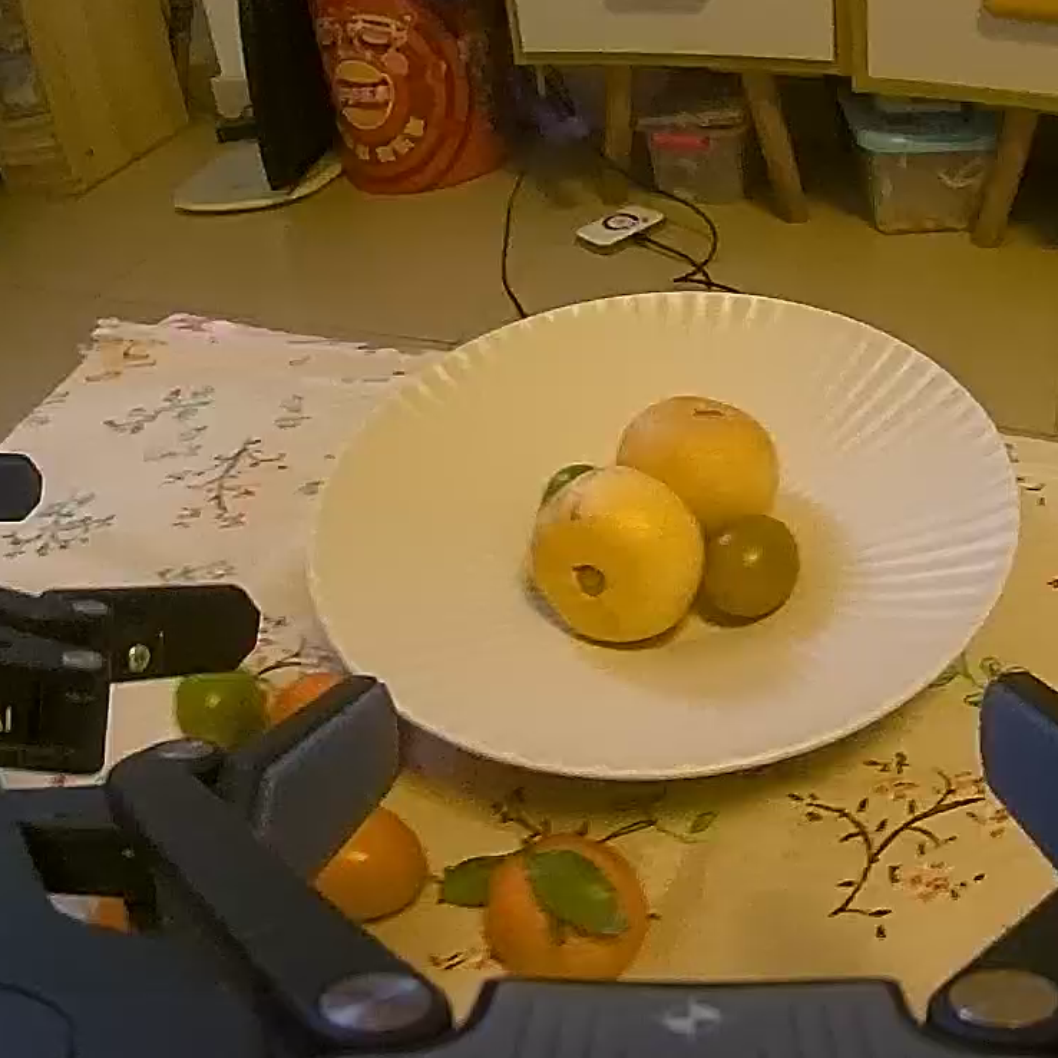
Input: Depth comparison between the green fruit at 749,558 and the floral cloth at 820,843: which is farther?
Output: The green fruit.
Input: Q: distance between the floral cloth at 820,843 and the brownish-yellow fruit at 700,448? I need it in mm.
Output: 123 mm.
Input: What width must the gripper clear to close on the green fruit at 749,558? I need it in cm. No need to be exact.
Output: 3 cm.
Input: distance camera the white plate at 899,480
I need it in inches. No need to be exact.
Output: 13 in.
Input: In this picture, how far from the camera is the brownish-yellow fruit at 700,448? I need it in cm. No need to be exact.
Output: 32 cm.
